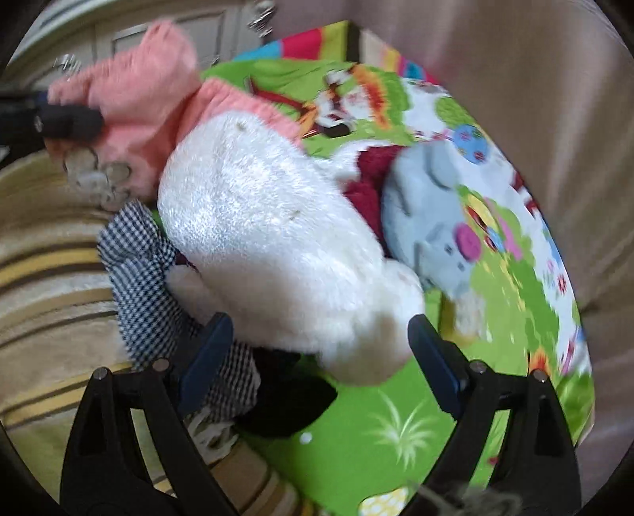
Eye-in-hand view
**What's the depth to the surface at x=296, y=380?**
I'd estimate 143 millimeters.

**What's the depth to the surface at x=430, y=401?**
I'd estimate 193 millimeters.

**What's the depth to the surface at x=207, y=214?**
I'd estimate 128 millimeters.

**What's the depth to the surface at x=461, y=225?**
I'd estimate 171 millimeters.

**What's the depth to the surface at x=221, y=66?**
I'd estimate 217 millimeters.

**What's the depth to the surface at x=208, y=279?**
I'd estimate 128 millimeters.

**Tell me how far it is between the surface at x=430, y=401 and the surface at x=404, y=165.**
approx 223 millimeters

**Tell me the distance from the camera to the surface at x=404, y=165.**
Approximately 156 millimeters.

